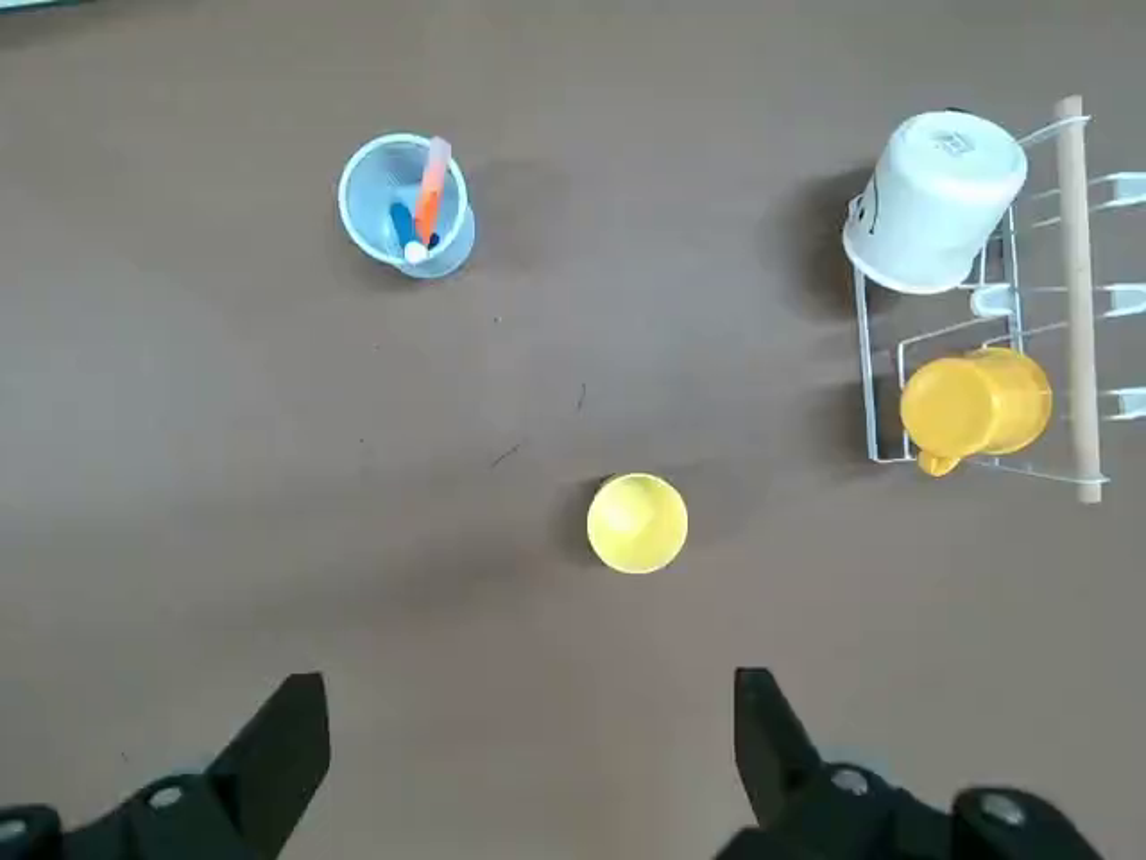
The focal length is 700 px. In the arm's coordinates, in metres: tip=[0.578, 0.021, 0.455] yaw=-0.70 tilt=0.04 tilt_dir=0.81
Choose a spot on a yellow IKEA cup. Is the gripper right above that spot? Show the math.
Yellow IKEA cup: pixel (980, 402)
Going straight down, the gripper lands at: (566, 459)
Error right in the image ≈ 0.265 m
Error up in the image ≈ 0.052 m
Image right, in the arm's axes = (cos(yaw), sin(yaw)) = (cos(-0.70), sin(-0.70)) = (0.765, -0.644)
Image up, in the arm's axes = (-sin(yaw), cos(yaw)) = (0.644, 0.765)
Move = error right × image right + error up × image up = 0.265 × (0.765, -0.644) + 0.052 × (0.644, 0.765) = (0.236, -0.131) m
Target = tip + move = (0.578, 0.021) + (0.236, -0.131) = (0.814, -0.110) m
Length of the move = √(0.236² + (-0.131)²) = 0.270 m
Lined up (within 0.02 m)? 0.270 ≥ 0.02, so no
